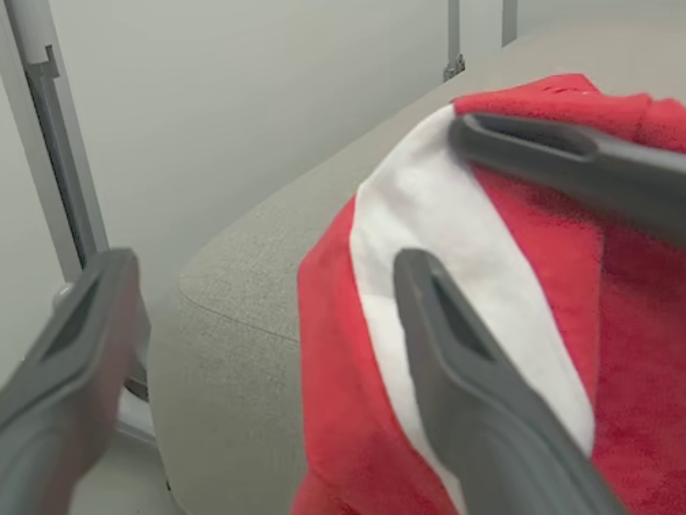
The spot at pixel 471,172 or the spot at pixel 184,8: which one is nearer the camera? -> the spot at pixel 471,172
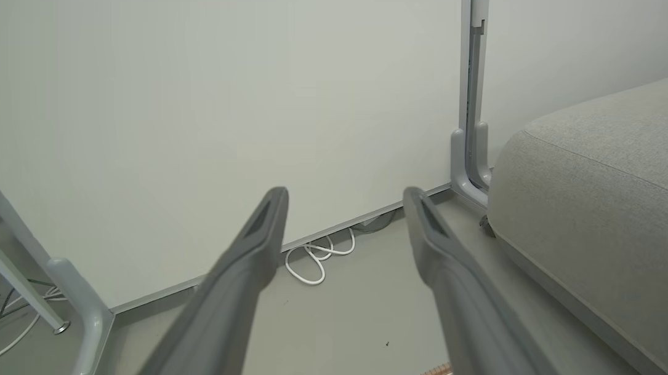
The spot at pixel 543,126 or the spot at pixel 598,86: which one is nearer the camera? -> the spot at pixel 543,126
